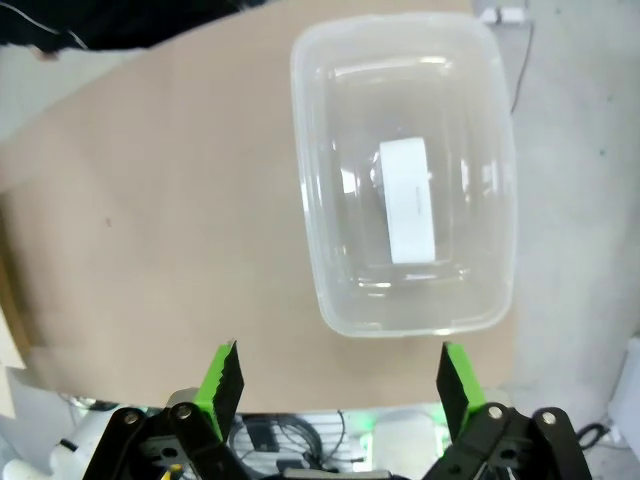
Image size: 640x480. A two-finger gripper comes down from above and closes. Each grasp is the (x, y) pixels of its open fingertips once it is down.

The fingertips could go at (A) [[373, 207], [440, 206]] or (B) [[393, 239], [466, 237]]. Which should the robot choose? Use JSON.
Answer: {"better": "A", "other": "finger_hits_object"}

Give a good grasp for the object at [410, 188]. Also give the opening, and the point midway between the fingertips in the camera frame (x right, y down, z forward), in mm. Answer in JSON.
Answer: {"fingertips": [[377, 204], [435, 197]], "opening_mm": 68, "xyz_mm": [98, -53, 401]}

